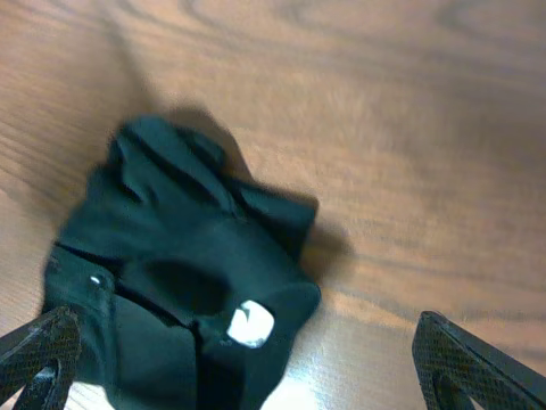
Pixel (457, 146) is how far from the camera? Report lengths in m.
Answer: About 0.295 meters.
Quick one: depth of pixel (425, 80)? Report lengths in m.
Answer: About 0.307 meters.
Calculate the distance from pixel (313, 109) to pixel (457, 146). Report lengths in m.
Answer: About 0.117 meters.
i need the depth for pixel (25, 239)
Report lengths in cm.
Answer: About 35.9 centimeters.
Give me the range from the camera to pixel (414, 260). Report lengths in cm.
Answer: About 28.9 centimeters.
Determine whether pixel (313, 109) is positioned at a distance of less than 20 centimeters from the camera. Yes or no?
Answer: No.
